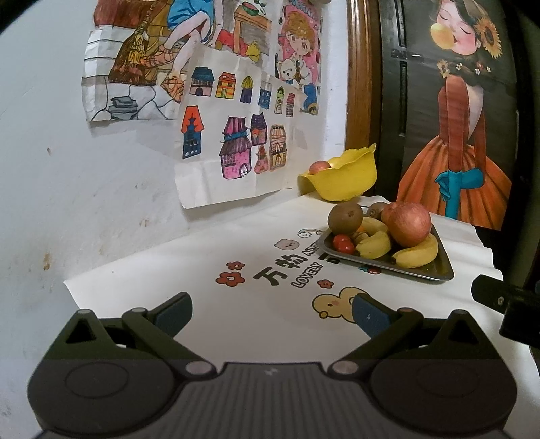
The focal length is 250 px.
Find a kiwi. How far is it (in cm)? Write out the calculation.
Pixel: (346, 217)
Opposite edges: (345, 202), (345, 234)
Apparent span = 234 - 202 = 32 px
Real span ~ 4.6 cm
Depth = focal length * real span / apparent span = 250 * 4.6 / 32 = 35.9 cm
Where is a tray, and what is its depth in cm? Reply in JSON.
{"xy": [439, 270], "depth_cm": 29.6}
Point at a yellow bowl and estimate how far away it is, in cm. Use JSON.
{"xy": [351, 174], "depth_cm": 55.0}
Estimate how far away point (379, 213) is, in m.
0.441
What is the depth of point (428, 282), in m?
0.274
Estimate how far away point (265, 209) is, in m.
0.530
